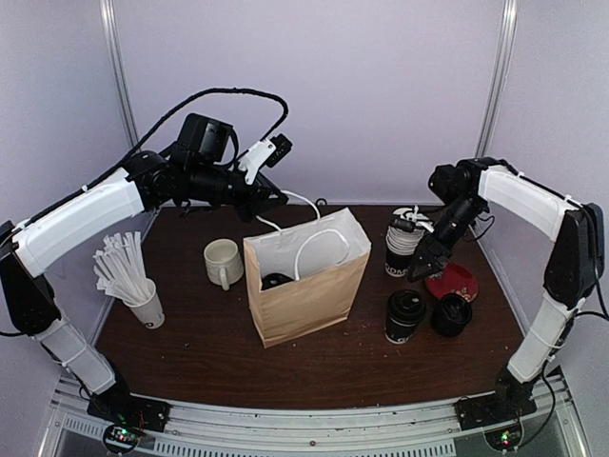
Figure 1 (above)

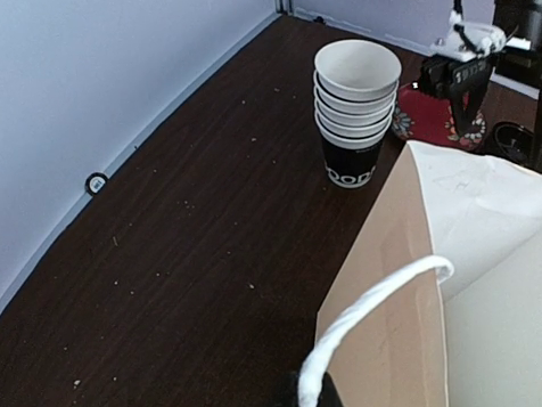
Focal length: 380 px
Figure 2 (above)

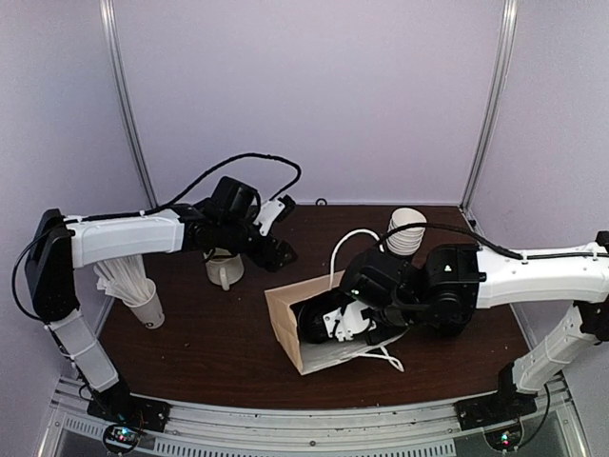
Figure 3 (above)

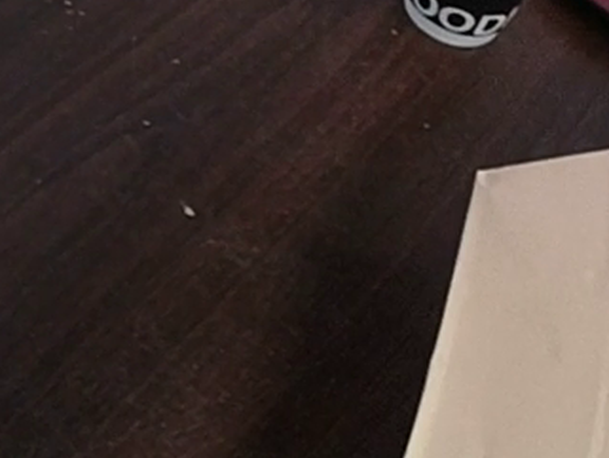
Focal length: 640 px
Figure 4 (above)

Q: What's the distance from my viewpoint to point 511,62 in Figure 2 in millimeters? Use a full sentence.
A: Point 511,62 in Figure 2 is at a depth of 244 mm.
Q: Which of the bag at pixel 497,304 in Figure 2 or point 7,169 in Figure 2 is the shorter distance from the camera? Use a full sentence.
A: Of the bag at pixel 497,304 in Figure 2 and point 7,169 in Figure 2, nearest the camera position is the bag at pixel 497,304 in Figure 2.
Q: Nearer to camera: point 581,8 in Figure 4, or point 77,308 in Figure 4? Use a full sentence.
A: Measured from the camera, the closer of point 581,8 in Figure 4 and point 77,308 in Figure 4 is point 77,308 in Figure 4.
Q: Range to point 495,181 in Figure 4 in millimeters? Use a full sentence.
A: In camera coordinates, point 495,181 in Figure 4 has a depth of 227 mm.
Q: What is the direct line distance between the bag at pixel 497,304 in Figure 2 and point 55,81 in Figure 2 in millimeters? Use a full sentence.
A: Measured in 3D, the distance from the bag at pixel 497,304 in Figure 2 to point 55,81 in Figure 2 is 545 mm.
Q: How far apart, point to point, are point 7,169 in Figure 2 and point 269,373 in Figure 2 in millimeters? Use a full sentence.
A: The actual distance between point 7,169 in Figure 2 and point 269,373 in Figure 2 is close to 419 mm.
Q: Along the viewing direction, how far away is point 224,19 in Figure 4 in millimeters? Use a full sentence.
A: The z-distance from the camera to point 224,19 in Figure 4 is 339 mm.
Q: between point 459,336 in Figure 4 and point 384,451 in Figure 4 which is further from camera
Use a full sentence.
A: When point 459,336 in Figure 4 and point 384,451 in Figure 4 are compared by camera distance, the farther is point 384,451 in Figure 4.
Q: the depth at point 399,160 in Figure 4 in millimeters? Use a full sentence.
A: The distance from the camera to point 399,160 in Figure 4 is 313 mm.
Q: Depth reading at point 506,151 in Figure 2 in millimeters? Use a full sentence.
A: Point 506,151 in Figure 2 has a depth from the camera of 427 mm.
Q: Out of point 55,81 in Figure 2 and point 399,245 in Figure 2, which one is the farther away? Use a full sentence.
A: From the camera's viewpoint, the farther of point 55,81 in Figure 2 and point 399,245 in Figure 2 is point 55,81 in Figure 2.
